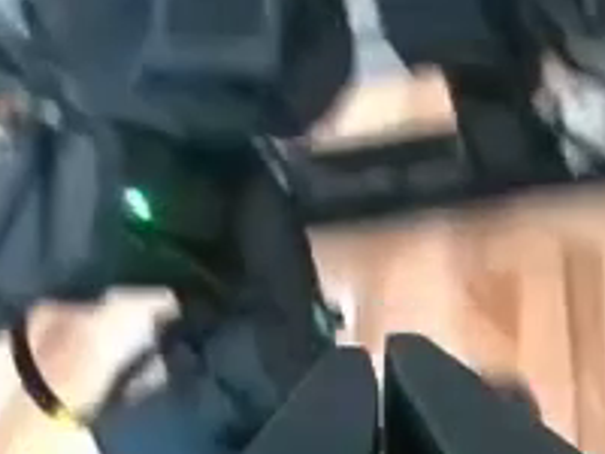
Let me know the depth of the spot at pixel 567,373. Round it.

About 0.47 meters

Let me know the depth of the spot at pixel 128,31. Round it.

About 0.31 meters

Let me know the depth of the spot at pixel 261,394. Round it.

About 0.30 meters

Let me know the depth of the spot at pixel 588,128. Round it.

About 0.57 meters

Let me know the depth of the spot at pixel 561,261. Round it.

About 0.54 meters

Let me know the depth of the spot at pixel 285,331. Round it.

About 0.32 meters

